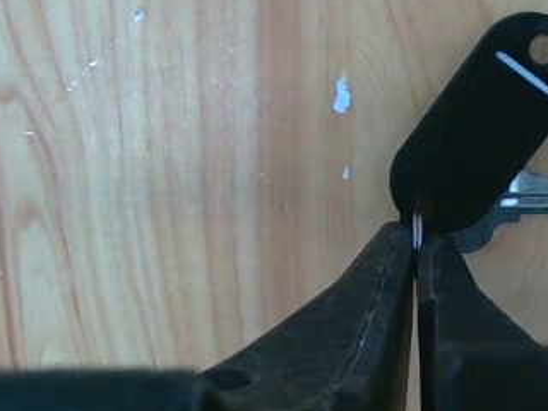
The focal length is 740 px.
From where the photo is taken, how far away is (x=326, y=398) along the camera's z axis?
0.069 m

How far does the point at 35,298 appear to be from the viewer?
168mm

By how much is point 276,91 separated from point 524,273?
0.064 m

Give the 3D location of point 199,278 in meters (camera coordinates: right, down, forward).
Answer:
(-0.014, 0.015, 0.161)

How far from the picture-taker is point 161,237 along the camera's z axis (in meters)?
0.159

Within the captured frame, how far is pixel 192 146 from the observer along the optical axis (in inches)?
5.94

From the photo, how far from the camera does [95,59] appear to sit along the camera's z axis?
147 mm

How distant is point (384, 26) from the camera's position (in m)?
0.137

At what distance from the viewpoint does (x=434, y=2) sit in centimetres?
13.4

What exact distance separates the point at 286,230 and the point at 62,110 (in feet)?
0.159

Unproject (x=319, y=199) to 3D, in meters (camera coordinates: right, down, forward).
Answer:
(0.010, -0.001, 0.151)

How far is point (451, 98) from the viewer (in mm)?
135

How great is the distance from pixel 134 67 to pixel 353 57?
4.1 centimetres

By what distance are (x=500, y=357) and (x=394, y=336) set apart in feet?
0.248

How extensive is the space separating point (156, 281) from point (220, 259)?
0.046 ft

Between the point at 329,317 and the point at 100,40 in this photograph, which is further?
the point at 100,40

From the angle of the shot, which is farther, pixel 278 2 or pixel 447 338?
pixel 278 2

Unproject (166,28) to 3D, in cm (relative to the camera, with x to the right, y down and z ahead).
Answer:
(-1.9, -3.3, 14.3)

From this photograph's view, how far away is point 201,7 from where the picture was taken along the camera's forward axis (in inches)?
5.55

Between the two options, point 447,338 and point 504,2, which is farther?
point 504,2
